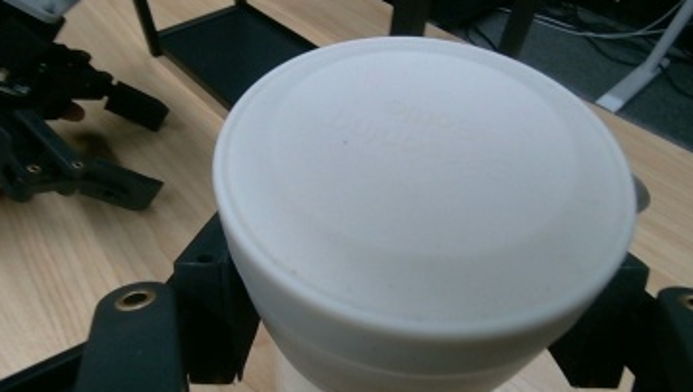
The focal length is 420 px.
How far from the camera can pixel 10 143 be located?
183mm

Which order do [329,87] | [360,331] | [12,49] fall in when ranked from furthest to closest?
[12,49]
[329,87]
[360,331]

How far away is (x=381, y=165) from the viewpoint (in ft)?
0.207

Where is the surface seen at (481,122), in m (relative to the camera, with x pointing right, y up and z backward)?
(0.023, 0.012, -0.070)

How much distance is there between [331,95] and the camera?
0.240 ft

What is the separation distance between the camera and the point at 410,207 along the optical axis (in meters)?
0.058

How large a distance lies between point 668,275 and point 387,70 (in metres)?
0.239

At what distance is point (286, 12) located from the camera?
1.428ft

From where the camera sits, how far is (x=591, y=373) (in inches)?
3.02

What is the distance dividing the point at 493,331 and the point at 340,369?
24mm

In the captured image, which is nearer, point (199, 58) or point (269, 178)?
point (269, 178)

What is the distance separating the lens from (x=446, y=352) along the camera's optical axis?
51 millimetres

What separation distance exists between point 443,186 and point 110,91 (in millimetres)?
269

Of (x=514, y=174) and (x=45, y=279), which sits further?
(x=45, y=279)

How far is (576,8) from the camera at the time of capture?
1.674m

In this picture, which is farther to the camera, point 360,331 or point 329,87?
point 329,87

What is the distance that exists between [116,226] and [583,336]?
233 millimetres

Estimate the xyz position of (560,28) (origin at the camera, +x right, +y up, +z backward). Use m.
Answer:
(0.841, 0.660, -1.611)

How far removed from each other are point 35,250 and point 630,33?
1903mm

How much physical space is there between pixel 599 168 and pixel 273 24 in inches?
14.07

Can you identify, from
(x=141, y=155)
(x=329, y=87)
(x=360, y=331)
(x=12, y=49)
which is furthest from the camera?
(x=141, y=155)

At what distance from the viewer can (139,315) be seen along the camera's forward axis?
2.49 inches

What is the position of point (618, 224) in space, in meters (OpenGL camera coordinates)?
(0.038, -0.004, -0.058)
